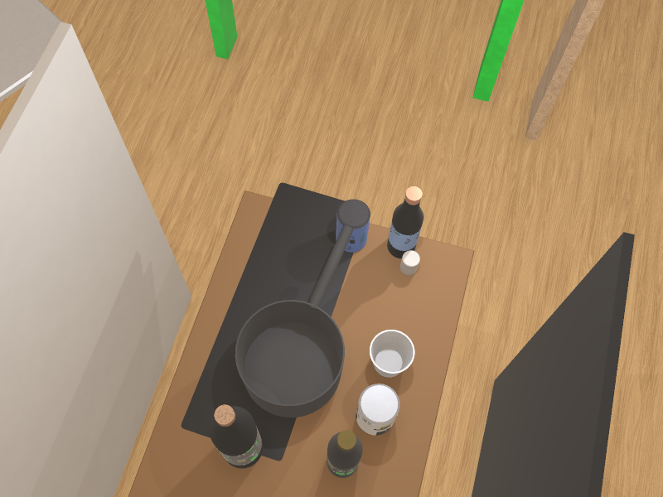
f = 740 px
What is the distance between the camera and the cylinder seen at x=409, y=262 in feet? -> 4.9
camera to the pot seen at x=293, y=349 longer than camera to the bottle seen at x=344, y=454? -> Yep
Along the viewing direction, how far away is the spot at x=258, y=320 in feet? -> 4.6
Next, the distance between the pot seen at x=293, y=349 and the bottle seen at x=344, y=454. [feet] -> 1.0
